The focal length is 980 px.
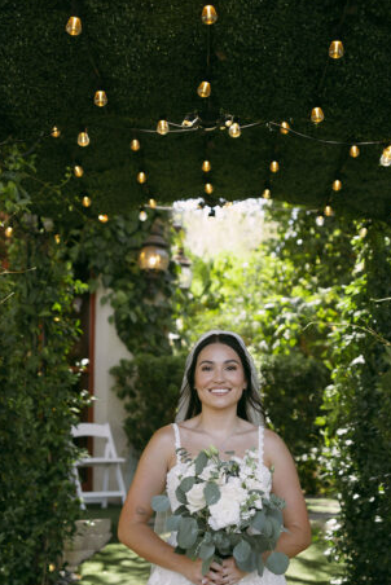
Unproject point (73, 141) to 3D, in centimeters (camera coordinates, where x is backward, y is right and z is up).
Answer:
(-617, -76, 92)

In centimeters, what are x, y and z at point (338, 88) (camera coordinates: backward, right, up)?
(-481, 67, 96)

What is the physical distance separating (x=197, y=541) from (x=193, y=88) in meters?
2.40

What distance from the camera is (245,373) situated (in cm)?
426

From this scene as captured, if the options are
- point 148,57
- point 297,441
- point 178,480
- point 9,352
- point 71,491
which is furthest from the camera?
point 297,441

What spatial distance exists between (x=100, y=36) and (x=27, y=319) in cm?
334

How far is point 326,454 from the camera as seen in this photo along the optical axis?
8431 millimetres

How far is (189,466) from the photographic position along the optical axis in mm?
3902

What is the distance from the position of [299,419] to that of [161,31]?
27.9 ft

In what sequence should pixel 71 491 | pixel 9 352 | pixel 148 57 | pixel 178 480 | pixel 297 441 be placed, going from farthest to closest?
pixel 297 441 → pixel 71 491 → pixel 9 352 → pixel 148 57 → pixel 178 480

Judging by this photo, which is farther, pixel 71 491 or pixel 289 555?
pixel 71 491

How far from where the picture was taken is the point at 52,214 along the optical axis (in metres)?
7.22

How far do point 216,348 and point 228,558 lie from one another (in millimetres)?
886

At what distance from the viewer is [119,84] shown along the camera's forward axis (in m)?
4.98

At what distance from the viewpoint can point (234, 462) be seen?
383 centimetres

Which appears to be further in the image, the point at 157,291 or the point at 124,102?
the point at 157,291

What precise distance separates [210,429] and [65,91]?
1.88 metres

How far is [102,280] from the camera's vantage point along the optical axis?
13.1 meters

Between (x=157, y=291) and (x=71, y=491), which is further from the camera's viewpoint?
(x=157, y=291)

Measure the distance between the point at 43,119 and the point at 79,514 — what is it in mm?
4158

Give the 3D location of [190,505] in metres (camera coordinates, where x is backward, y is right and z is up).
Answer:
(-3.76, -0.02, -0.83)

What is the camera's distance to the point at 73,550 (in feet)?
29.9

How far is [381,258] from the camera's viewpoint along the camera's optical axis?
25.8ft
